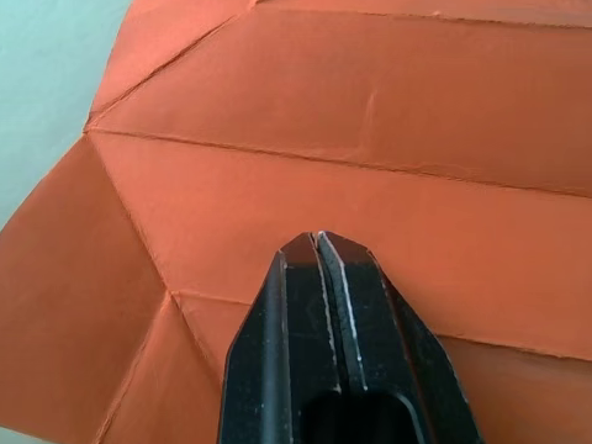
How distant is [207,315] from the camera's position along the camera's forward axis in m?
0.10

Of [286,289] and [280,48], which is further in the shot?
[280,48]

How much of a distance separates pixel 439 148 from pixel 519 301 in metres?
0.04

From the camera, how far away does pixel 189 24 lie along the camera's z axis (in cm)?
13.0

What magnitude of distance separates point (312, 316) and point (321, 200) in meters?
0.05

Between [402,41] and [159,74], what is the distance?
62 mm

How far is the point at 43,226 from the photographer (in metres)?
0.10

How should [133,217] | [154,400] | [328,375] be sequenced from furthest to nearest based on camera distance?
[133,217] → [154,400] → [328,375]

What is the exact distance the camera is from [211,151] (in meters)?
0.12

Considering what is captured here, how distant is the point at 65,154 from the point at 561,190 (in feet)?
0.37

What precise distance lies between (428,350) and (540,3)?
0.09 m

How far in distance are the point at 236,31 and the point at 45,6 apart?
66mm

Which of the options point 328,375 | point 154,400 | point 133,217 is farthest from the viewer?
point 133,217

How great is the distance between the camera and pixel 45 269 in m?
0.10

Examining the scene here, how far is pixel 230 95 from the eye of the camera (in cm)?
12.1

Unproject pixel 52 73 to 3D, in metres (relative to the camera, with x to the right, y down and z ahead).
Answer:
(-0.068, -0.042, 0.133)

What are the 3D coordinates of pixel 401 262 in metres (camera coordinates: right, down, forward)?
(0.021, 0.008, 0.100)

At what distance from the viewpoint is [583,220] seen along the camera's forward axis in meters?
0.10

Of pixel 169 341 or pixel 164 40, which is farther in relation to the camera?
pixel 164 40

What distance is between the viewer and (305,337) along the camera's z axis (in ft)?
0.21

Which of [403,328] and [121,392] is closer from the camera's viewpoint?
[403,328]

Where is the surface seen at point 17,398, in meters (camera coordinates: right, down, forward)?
(-0.050, 0.032, 0.084)

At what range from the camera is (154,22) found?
0.13 metres
